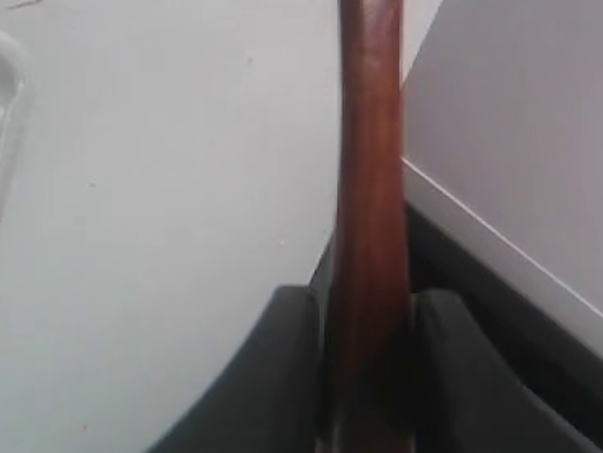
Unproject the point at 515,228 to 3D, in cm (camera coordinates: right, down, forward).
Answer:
(21.8, 0.3, 80.5)

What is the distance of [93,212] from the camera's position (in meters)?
0.352

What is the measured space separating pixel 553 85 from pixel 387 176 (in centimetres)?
67.7

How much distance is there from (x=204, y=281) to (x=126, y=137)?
0.171 metres

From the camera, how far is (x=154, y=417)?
22.36 inches

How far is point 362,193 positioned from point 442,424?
1.27 inches

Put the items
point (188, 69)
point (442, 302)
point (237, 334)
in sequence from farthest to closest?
1. point (237, 334)
2. point (188, 69)
3. point (442, 302)

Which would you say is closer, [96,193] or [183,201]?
[96,193]

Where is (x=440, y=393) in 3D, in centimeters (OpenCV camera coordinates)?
(1.5, 1.8, 9.0)

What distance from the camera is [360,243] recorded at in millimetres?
107

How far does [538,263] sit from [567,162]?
0.110 meters

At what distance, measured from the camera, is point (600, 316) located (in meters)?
0.775

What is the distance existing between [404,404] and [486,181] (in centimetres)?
72.3

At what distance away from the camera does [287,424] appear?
0.086 meters

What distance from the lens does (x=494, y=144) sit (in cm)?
78.8

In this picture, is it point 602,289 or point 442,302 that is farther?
point 602,289

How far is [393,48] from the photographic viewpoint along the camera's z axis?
0.337 ft

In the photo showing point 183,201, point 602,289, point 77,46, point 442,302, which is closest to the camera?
point 442,302

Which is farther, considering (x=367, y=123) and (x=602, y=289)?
(x=602, y=289)

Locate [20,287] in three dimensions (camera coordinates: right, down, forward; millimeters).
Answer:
(-114, 24, 344)

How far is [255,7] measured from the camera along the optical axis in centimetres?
35.2

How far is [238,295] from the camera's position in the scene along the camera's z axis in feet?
1.821

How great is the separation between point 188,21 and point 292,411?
0.841 ft
